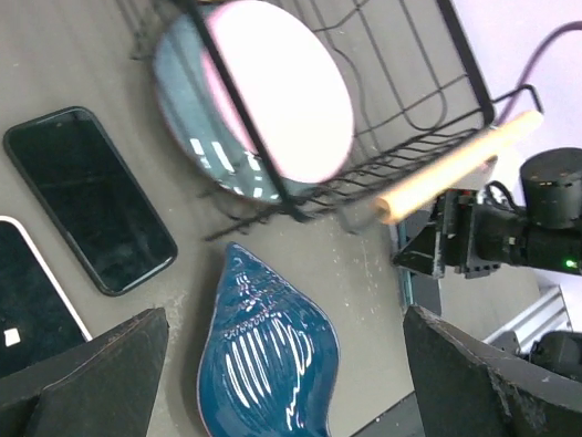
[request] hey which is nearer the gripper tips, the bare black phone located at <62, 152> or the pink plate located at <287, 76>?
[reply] The bare black phone
